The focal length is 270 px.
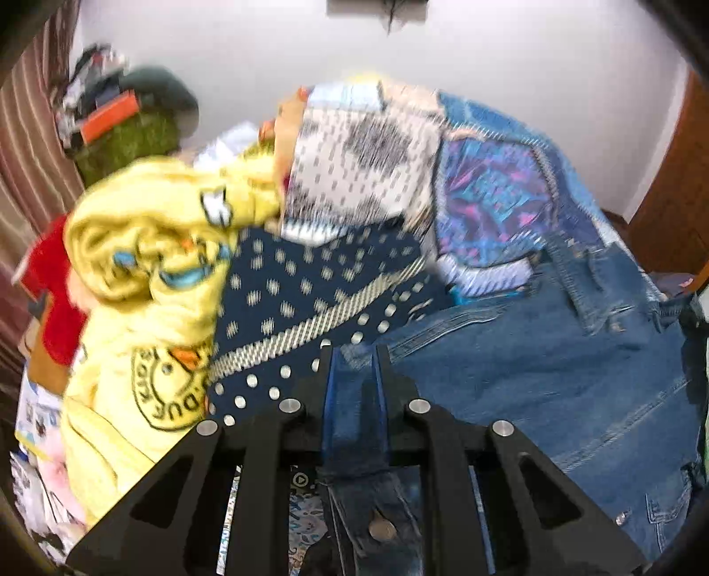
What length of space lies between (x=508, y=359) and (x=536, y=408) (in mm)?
50

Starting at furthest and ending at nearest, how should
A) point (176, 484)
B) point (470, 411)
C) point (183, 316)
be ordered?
1. point (183, 316)
2. point (470, 411)
3. point (176, 484)

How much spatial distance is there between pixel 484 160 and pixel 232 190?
39.0 cm

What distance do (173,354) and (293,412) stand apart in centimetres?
19.3

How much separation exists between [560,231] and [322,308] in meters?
0.350

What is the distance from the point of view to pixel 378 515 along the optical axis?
5.05 inches

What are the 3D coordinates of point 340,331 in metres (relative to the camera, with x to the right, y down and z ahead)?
(-0.012, 0.037, 0.224)

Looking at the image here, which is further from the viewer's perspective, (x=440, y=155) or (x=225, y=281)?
(x=440, y=155)

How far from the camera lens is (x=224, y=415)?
0.167m

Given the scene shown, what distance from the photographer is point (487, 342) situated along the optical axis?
7.36 inches

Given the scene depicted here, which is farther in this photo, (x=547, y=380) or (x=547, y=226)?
(x=547, y=226)

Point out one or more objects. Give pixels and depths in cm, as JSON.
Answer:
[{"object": "yellow garment", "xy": [151, 266], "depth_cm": 20.4}, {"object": "navy dotted cloth", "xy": [310, 293], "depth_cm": 23.9}, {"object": "blue denim jacket", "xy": [554, 377], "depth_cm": 16.8}]

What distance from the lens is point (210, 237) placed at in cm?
22.9

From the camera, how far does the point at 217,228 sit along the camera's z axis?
0.241 m

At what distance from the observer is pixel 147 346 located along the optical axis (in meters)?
0.190

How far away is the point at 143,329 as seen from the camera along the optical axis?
19.8 cm

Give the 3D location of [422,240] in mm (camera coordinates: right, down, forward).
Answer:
(84, -57, 333)

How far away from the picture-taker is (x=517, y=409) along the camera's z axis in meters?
0.166
